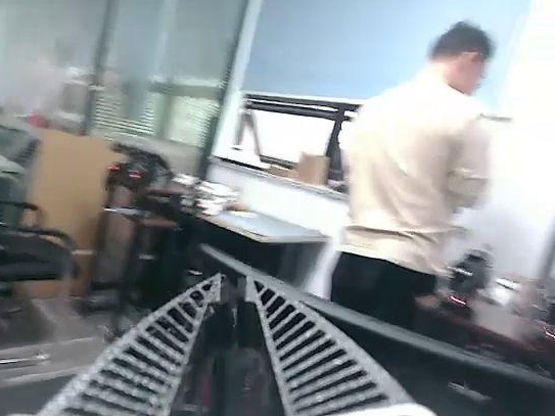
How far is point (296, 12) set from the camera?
9.811ft

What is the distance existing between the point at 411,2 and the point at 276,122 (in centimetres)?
106.2

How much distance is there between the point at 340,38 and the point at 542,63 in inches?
43.70

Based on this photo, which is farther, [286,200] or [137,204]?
[286,200]

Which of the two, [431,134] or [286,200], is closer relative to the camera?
[431,134]

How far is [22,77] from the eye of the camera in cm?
250.4

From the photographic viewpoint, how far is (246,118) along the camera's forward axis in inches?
127.15

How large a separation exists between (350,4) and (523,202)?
149.2 centimetres

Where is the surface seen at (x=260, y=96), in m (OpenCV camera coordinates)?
(-0.118, -0.754, 3.130)

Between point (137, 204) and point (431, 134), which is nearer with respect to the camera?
point (431, 134)

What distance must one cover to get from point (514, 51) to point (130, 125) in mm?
2229

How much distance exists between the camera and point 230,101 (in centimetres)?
332.8

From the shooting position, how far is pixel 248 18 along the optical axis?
3289 millimetres

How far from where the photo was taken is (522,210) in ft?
6.716

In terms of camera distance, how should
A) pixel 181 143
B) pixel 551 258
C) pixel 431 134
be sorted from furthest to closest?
pixel 181 143, pixel 551 258, pixel 431 134

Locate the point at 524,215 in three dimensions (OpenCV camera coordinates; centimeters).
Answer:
(106.1, 3.0, 204.0)

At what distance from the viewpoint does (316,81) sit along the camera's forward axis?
2.848m

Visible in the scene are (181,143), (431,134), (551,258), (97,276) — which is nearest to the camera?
(431,134)

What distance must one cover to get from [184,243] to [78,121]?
3.772 ft

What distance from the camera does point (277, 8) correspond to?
3.114m

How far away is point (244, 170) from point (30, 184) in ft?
4.468

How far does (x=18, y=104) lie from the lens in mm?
2508

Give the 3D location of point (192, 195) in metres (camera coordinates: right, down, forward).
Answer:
(-0.432, -0.062, 2.347)
